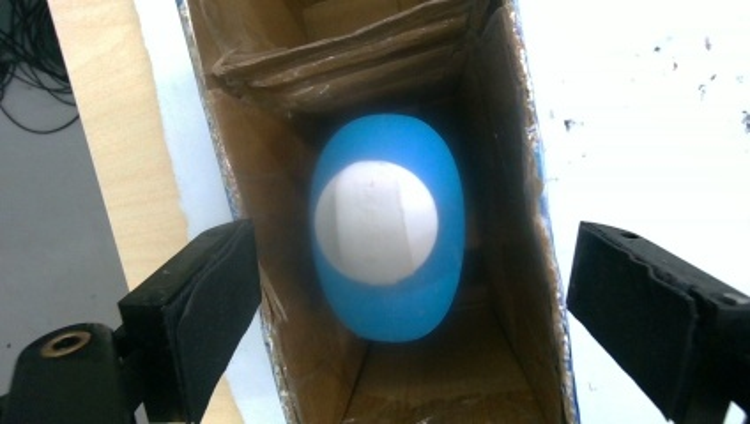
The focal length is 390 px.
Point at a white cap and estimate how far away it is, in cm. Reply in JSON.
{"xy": [386, 227], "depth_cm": 9.3}
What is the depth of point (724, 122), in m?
0.262
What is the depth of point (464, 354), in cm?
21.6
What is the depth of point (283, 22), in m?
0.229
